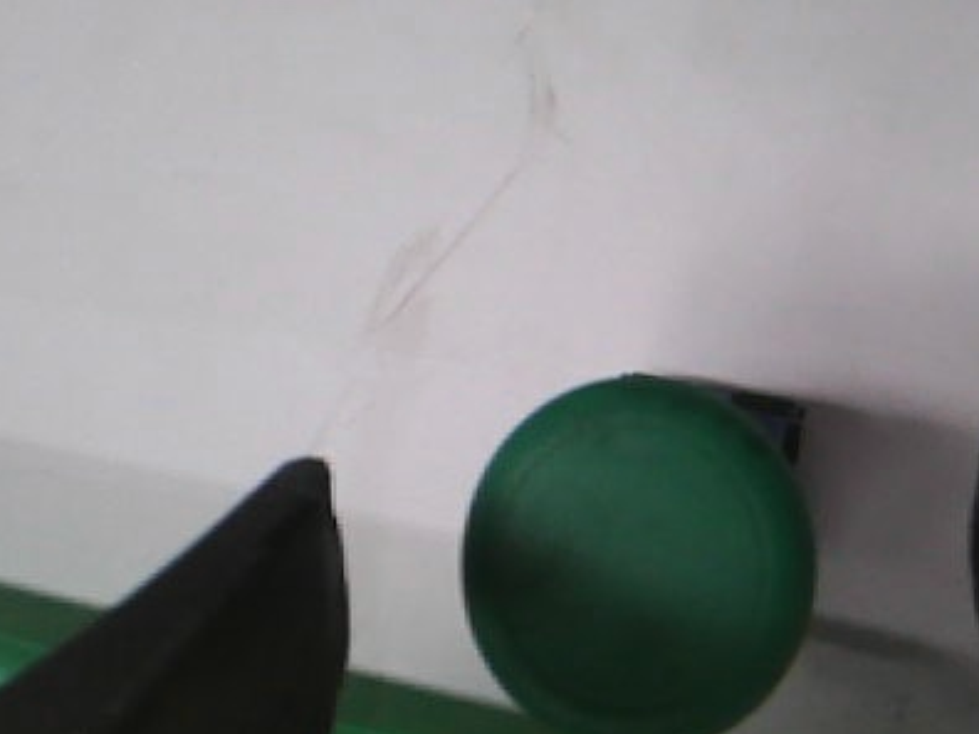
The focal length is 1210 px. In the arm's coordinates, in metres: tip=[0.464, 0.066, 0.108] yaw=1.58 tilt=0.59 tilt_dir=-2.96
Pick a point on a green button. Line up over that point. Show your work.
Green button: at (639, 527)
Spot straight below the gripper: (691, 531)
Gap right in the picture ≈ -0.006 m
Gap up in the picture ≈ 0.001 m
Picture right, in the arm's axes = (cos(yaw), sin(yaw)) = (cos(1.58), sin(1.58)) = (-0.009, 1.000)
Picture up, in the arm's axes = (-sin(yaw), cos(yaw)) = (-1.000, -0.009)
Move = gap right × picture right + gap up × picture up = -0.006 × (-0.009, 1.000) + 0.001 × (-1.000, -0.009) = (-0.001, -0.006) m
Goal = tip + move = (0.464, 0.066) + (-0.001, -0.006) = (0.463, 0.060) m
Length of the move = √((-0.001)² + (-0.006)²) = 0.006 m
Lined up before the move (within 0.02 m)? 0.006 < 0.02, so yes
